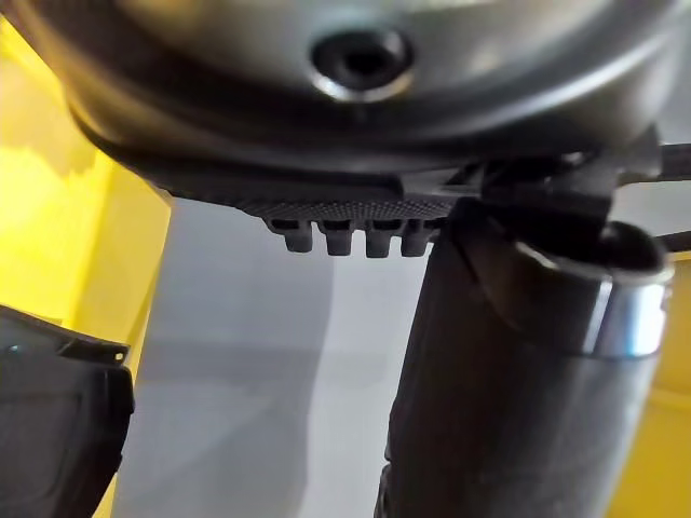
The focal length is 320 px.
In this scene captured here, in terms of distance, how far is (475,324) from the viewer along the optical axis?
57 millimetres

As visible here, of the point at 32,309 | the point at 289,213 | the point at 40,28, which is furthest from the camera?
the point at 32,309

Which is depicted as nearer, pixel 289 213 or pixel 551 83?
pixel 551 83

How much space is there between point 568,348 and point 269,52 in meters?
0.060

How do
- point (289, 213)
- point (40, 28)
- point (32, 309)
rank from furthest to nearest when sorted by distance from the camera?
point (32, 309) > point (289, 213) > point (40, 28)

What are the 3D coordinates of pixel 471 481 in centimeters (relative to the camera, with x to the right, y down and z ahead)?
(2.1, 4.0, 6.2)

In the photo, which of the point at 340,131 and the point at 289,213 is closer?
the point at 340,131

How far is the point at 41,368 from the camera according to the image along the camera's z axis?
15.6cm

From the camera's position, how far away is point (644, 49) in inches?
1.60

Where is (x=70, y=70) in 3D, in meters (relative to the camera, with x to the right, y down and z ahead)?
(-0.041, -0.029, 0.044)

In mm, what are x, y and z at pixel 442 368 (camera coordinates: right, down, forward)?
(17, 19, 65)

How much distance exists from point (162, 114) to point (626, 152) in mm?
73

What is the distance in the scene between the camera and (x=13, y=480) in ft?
0.485

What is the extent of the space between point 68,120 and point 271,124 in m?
0.252

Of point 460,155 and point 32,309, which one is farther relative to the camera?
point 32,309

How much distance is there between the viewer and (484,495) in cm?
6.1

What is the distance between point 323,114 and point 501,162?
0.097ft

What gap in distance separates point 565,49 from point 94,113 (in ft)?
0.219

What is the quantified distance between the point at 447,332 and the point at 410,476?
0.039 meters

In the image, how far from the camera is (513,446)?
56 millimetres

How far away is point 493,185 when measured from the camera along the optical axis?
0.056 metres

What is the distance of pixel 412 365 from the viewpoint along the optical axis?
0.075 meters

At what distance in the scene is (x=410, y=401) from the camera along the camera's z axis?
7.5 centimetres
